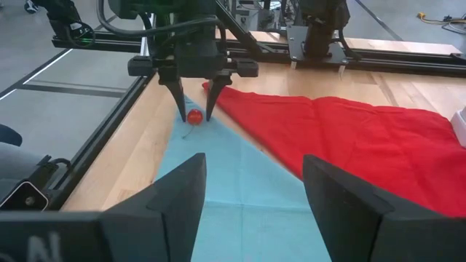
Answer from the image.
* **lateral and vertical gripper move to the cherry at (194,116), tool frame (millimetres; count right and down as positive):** -71, 57
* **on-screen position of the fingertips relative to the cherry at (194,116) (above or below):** below
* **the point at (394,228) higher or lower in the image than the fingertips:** lower
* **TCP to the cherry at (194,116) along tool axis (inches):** 10.4
